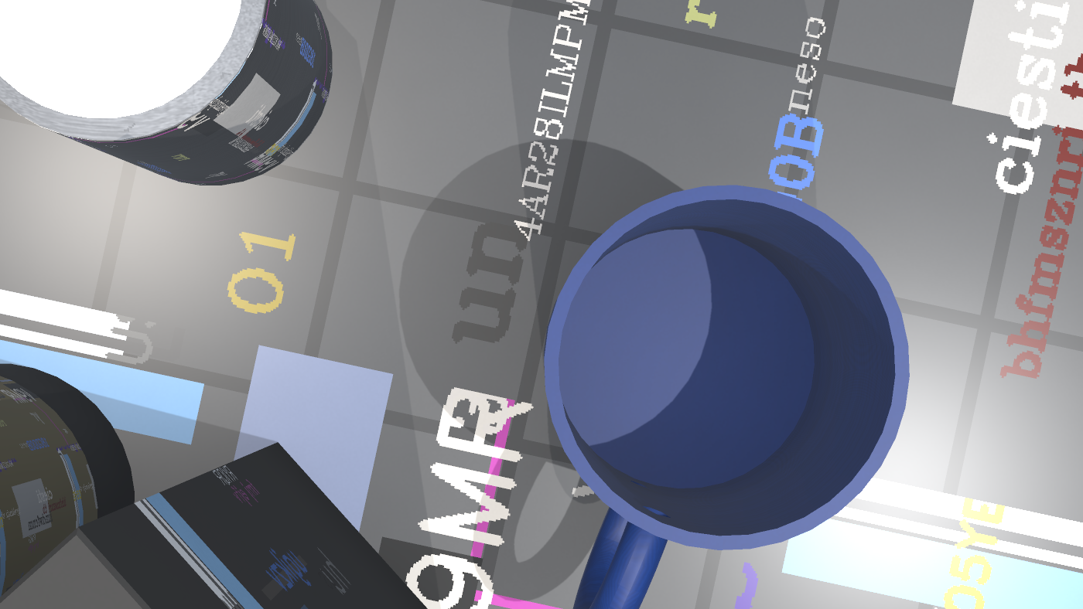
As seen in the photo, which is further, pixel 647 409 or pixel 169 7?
pixel 647 409

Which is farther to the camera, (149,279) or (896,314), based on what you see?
(149,279)

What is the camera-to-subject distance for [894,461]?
0.478m

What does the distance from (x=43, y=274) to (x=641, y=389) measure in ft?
0.546

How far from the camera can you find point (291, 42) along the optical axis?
15.79 inches

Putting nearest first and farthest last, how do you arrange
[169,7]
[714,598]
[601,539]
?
[169,7] → [601,539] → [714,598]

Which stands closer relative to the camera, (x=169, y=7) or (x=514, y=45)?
(x=169, y=7)

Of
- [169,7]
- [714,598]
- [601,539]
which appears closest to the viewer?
[169,7]

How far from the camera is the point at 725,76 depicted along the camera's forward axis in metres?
0.479

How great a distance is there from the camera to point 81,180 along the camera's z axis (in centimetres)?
47.9

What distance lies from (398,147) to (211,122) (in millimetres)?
107

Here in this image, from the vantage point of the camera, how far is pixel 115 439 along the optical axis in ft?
1.555

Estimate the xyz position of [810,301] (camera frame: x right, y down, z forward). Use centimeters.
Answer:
(7.0, -0.1, 45.8)

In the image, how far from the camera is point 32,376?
460 mm

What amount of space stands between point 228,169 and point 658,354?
0.409ft

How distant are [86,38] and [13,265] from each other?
0.456 ft

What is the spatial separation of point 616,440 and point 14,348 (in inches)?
6.56

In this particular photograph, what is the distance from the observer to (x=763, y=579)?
1.566 feet

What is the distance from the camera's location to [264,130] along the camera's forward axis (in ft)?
1.385

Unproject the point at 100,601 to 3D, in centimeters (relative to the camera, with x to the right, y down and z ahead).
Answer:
(-6.8, 4.6, 27.1)

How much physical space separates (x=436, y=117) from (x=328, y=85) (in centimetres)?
3.1

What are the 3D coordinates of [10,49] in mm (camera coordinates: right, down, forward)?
(-108, -52, 357)

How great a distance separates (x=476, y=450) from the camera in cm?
47.8
